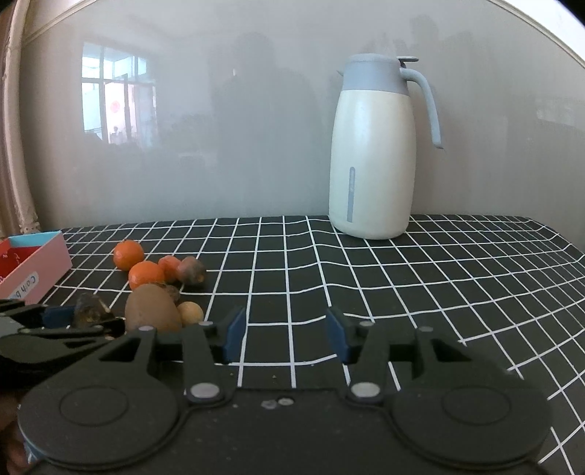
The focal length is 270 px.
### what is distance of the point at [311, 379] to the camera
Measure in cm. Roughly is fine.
17

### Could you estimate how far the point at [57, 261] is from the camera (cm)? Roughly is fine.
27

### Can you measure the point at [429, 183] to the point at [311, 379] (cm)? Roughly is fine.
44

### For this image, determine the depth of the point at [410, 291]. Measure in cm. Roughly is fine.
26

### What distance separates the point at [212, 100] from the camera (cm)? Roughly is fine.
39

